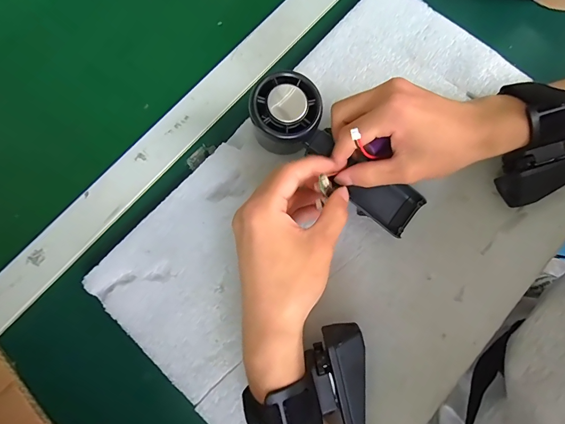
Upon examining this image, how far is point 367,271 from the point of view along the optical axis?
29.1cm

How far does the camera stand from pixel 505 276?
10.89 inches

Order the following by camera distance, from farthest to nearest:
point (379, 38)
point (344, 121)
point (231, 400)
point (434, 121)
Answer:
1. point (379, 38)
2. point (231, 400)
3. point (344, 121)
4. point (434, 121)

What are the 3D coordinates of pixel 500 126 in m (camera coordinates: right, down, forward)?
(0.159, -0.062, 0.238)

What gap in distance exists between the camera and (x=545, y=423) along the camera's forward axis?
0.709 ft

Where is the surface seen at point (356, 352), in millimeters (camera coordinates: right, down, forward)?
(53, 99, 249)

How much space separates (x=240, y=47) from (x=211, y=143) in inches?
4.13

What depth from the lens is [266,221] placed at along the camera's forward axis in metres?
0.227

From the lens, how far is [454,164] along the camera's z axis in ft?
0.795

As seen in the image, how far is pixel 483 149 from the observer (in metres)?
0.241

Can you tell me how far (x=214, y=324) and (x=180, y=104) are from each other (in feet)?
0.674

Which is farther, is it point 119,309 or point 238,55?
point 238,55

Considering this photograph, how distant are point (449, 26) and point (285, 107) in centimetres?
17.6

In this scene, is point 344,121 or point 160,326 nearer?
point 344,121

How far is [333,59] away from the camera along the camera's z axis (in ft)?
1.064

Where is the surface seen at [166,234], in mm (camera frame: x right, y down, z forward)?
(-98, 18, 313)

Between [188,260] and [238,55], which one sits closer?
[188,260]

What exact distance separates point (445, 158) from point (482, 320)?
14.0 centimetres

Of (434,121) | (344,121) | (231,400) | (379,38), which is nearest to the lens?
(434,121)

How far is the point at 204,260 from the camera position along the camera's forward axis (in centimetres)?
30.8

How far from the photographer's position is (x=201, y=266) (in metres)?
0.307

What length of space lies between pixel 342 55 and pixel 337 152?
4.56 inches

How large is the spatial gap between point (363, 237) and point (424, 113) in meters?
0.116
